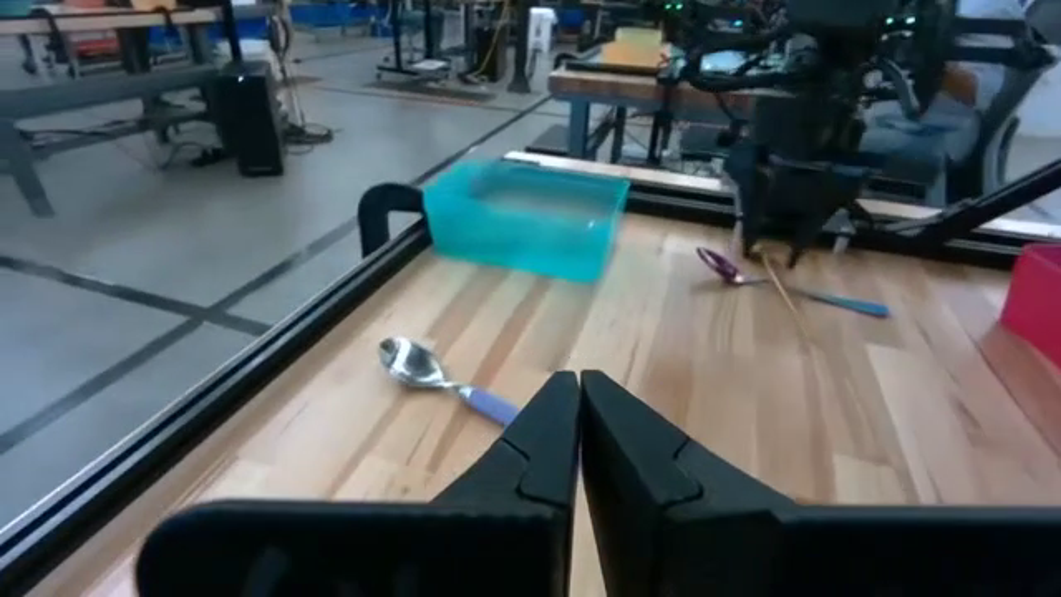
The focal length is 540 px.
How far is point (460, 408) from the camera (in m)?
0.356
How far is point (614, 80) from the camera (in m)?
1.561
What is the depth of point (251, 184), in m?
2.996
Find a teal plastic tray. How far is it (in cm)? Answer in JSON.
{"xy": [521, 216], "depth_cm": 49.4}
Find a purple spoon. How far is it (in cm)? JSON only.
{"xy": [720, 264], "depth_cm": 53.4}
